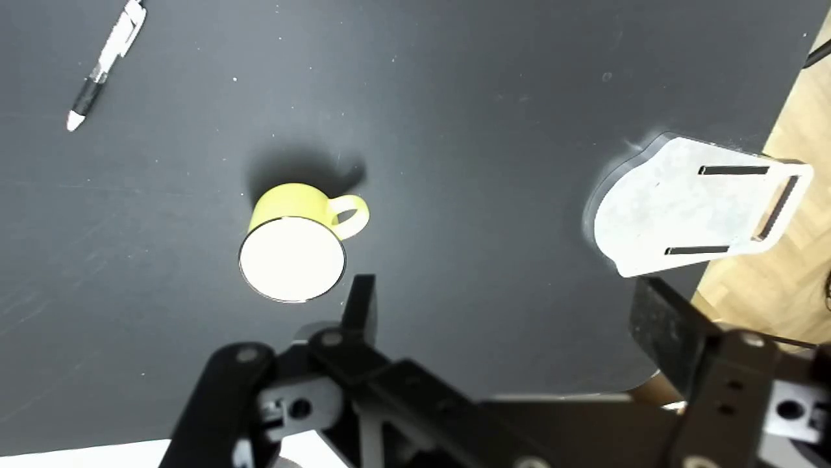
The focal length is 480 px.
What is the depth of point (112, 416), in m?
0.614
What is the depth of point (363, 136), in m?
0.480
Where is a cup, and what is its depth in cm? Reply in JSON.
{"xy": [293, 254], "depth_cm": 43.6}
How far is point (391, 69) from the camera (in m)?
0.451
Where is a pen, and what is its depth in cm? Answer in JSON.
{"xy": [131, 20], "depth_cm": 39.0}
